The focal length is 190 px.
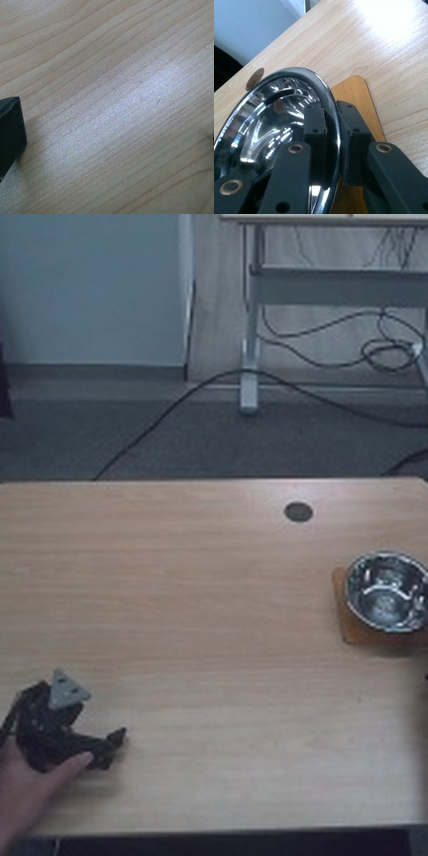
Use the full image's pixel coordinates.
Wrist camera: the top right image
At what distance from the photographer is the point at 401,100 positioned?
144 mm

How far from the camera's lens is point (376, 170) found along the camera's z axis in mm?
64

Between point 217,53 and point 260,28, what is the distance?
1.447 feet

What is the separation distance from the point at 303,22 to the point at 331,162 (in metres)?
0.30

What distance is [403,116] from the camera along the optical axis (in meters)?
0.14

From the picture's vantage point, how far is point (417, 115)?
13.2 centimetres

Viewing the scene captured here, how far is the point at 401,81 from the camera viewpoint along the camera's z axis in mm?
152

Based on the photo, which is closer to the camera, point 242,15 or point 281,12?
point 242,15

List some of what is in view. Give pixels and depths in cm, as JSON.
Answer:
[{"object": "bowl", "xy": [270, 129], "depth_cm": 18.3}]

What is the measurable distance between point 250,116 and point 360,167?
0.461ft

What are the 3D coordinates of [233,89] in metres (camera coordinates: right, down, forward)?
(-0.177, -0.035, 0.381)

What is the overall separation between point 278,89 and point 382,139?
0.330 feet

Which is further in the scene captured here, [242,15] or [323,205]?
[242,15]

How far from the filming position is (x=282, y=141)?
0.570 feet

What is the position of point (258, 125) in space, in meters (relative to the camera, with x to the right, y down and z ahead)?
(-0.061, 0.018, 0.187)

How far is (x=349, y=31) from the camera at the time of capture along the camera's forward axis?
22.9 cm

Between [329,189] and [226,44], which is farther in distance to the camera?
[226,44]

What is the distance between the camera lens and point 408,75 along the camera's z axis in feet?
0.50
